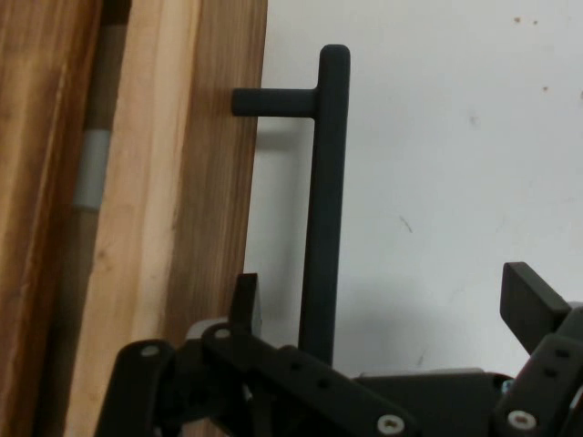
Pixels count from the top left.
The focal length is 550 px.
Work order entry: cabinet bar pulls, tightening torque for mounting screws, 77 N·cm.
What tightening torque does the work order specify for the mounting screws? The work order specifies a tightening torque of 77 N·cm.
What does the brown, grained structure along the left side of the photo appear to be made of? It appears to be made of wood.
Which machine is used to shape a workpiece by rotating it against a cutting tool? A lathe
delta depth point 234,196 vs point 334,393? 16.8 centimeters
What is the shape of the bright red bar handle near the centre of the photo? The bar handle is not bright red; it is black, with a long straight bar and a post at a right angle to it.
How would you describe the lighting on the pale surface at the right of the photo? Soft and fairly even
